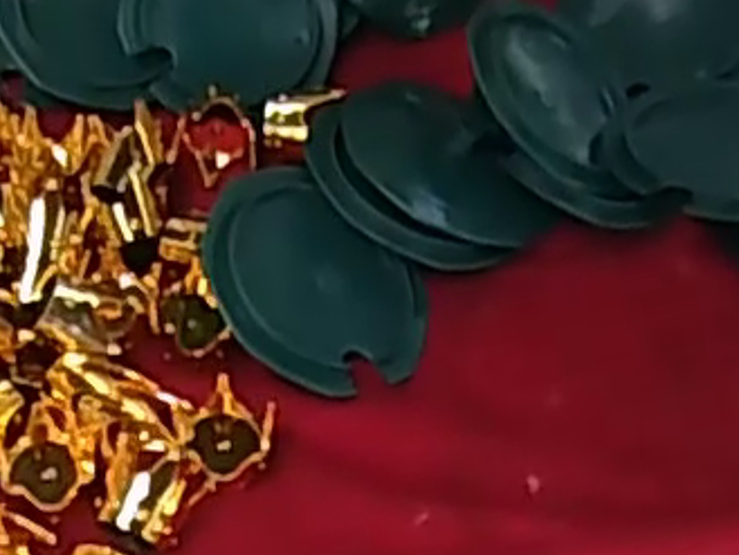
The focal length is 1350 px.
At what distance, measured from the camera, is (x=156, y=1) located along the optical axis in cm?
47.0

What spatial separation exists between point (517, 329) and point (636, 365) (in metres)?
0.037

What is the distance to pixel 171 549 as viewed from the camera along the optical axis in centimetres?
35.9

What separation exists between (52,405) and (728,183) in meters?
0.223

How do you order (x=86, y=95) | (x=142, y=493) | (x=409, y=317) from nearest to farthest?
(x=142, y=493)
(x=409, y=317)
(x=86, y=95)

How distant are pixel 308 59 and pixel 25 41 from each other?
0.328ft

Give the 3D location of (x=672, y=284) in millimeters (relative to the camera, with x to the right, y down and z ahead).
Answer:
(94, 2, 433)

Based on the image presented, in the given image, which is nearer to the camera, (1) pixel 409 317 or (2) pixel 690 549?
(2) pixel 690 549

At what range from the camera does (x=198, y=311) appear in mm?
400

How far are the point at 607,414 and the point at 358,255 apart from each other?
0.088m

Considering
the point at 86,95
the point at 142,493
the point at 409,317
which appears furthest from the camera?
the point at 86,95

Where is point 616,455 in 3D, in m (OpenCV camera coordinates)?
(0.070, 0.051, 0.392)

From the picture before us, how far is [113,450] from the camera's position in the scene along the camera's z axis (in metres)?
0.363

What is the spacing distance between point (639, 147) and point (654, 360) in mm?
75

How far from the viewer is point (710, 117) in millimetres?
454

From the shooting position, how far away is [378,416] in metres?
0.397

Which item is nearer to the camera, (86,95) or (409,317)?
(409,317)

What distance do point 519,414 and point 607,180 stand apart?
82mm

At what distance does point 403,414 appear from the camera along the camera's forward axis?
0.399 meters

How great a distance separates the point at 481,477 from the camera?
1.268 ft

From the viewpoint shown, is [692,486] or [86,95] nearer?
[692,486]

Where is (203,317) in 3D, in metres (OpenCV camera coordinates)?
(-0.050, 0.012, 0.399)

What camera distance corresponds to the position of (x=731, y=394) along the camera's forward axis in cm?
40.5
